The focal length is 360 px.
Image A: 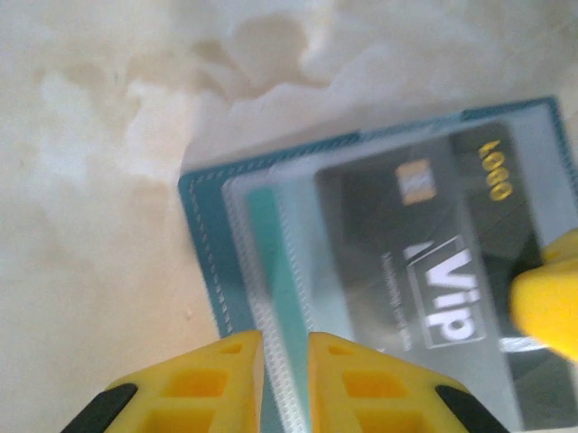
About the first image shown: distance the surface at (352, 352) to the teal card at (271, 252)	4.0 cm
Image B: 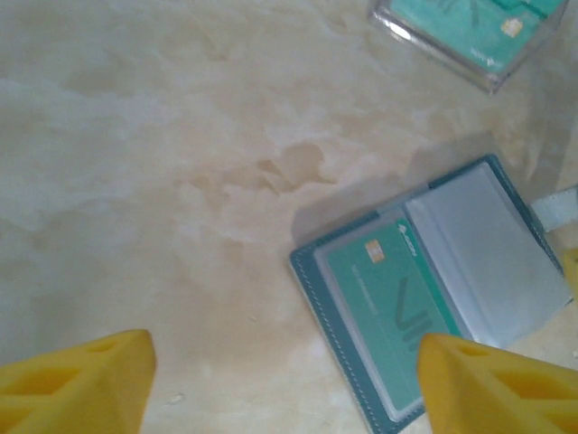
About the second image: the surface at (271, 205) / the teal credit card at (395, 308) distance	8.5 cm
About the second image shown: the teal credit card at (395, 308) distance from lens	18.5 cm
